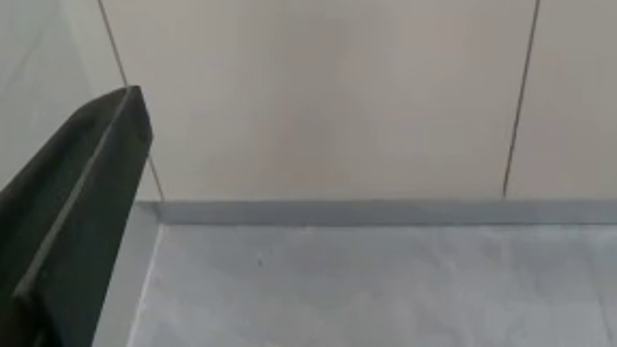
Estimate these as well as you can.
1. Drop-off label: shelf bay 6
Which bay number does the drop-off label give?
Bay 6
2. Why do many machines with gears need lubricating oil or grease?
Lubrication reduces friction and wear between the moving gear teeth.
3. Check whether the distance from the camera to the surface at [401, 168] exceeds 400 millimetres.
yes
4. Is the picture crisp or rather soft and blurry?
Rather soft and blurry
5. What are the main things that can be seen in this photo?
A dark gripper finger, pale panels, a grey strip along their base and a grey floor.
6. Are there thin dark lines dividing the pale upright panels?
Yes, thin dark lines run between the pale panels.
